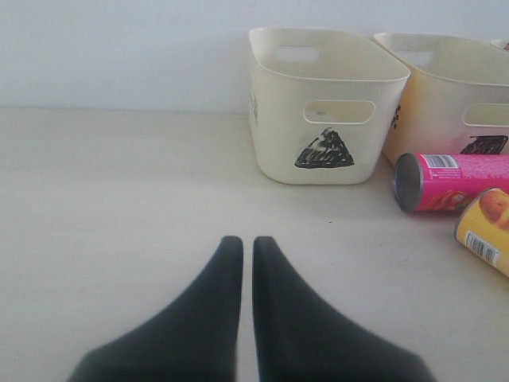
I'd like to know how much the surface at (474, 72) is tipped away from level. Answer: About 77°.
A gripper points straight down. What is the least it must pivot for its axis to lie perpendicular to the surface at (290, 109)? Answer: About 81°.
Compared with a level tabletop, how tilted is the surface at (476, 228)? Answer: About 86°.
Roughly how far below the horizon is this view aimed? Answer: About 34°.
